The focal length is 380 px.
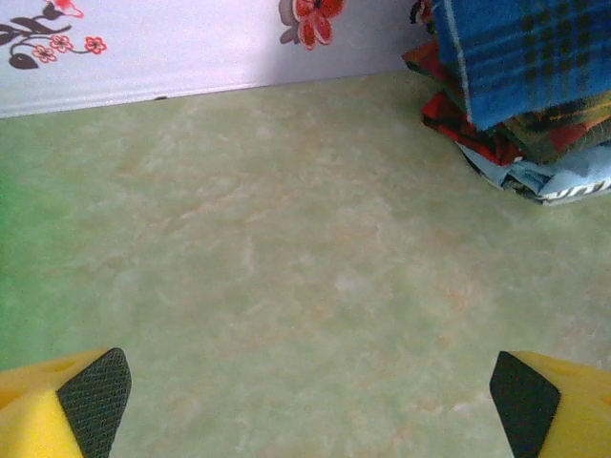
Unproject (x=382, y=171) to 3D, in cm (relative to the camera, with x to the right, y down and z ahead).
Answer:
(9.5, -7.1, 46.4)

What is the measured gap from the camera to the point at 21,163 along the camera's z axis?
1.322 ft

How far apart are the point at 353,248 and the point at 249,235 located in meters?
0.111

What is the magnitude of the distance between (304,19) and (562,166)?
342 millimetres

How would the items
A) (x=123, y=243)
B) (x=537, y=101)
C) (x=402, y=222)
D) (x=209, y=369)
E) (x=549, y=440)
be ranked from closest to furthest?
(x=549, y=440) < (x=537, y=101) < (x=209, y=369) < (x=123, y=243) < (x=402, y=222)

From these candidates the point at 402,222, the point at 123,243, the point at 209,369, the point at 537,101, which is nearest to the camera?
the point at 537,101

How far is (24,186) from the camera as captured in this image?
388mm

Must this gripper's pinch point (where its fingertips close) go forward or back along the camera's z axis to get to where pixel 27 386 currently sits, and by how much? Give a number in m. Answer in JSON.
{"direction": "back", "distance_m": 0.025}

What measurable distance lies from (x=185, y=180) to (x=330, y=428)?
29.0cm

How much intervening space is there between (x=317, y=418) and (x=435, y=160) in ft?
1.121

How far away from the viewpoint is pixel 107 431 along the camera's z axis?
9.2cm

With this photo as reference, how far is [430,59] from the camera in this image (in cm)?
44.5

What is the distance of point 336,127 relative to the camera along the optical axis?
496 millimetres

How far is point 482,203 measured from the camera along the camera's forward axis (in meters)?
0.456

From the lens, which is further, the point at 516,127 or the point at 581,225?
the point at 581,225

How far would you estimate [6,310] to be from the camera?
1.054 ft

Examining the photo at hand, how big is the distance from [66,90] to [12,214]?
0.159 metres

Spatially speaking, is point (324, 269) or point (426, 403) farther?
point (324, 269)

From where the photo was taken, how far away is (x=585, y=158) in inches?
15.92

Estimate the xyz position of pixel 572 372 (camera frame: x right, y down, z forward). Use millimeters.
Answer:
(55, 30, 77)

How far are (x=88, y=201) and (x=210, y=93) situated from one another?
21.2 centimetres

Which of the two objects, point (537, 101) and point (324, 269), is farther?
point (324, 269)

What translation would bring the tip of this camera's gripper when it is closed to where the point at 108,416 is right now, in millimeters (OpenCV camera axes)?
(-49, 16, -4)

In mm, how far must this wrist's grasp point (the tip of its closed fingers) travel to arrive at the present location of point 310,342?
256

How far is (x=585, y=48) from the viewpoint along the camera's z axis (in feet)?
0.744

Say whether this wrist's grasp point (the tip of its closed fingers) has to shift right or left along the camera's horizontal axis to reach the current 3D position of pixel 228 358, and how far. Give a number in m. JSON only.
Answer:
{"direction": "left", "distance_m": 0.068}

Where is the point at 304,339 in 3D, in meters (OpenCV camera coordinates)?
(-0.001, 0.101, 0.341)
